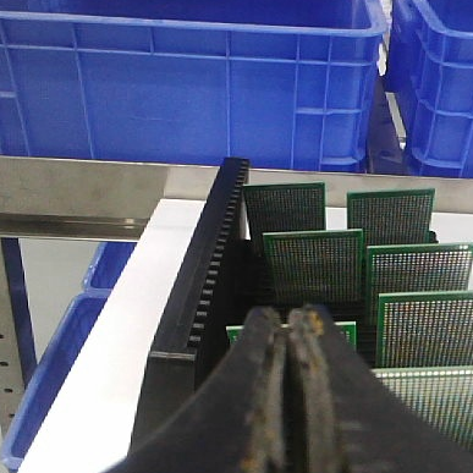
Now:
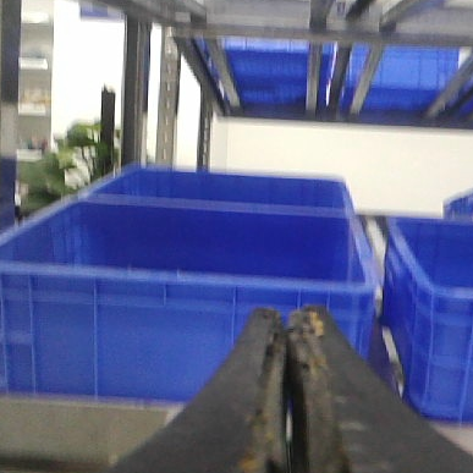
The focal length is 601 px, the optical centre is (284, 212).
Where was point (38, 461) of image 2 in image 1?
[44, 215]
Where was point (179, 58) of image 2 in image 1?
out of view
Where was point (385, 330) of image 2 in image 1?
[389, 95]
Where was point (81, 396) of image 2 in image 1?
[77, 153]
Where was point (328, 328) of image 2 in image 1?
on the gripper
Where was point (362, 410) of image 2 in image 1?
on the gripper
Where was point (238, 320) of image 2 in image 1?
[234, 72]
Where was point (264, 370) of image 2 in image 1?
on the gripper
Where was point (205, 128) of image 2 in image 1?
out of view
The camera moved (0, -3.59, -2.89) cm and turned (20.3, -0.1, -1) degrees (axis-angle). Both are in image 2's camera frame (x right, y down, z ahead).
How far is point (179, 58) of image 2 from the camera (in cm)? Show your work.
Same point in image 1: out of view, so can't triangulate
Estimated depth ≈ 145.3 cm
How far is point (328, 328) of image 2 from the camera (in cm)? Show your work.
Same point in image 1: it moves with the camera, so can't triangulate
Estimated depth ≈ 10.1 cm
